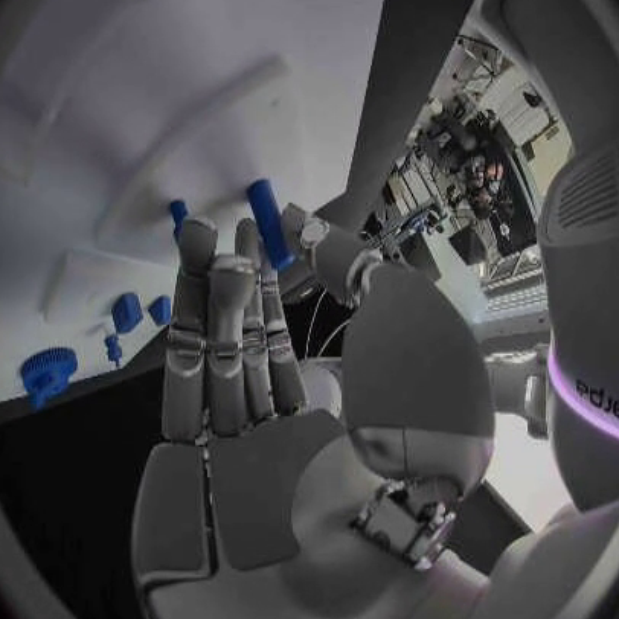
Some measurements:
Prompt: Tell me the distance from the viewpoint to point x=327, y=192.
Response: Point x=327, y=192 sits about 19.0 centimetres away.

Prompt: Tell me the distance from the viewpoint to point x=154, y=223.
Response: Point x=154, y=223 sits about 8.5 centimetres away.

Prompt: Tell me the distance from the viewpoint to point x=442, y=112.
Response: Point x=442, y=112 sits about 133.9 centimetres away.

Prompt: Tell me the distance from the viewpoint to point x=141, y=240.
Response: Point x=141, y=240 sits about 8.8 centimetres away.

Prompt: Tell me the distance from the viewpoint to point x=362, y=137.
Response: Point x=362, y=137 sits about 14.2 centimetres away.

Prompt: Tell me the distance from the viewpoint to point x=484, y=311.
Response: Point x=484, y=311 sits about 256.2 centimetres away.

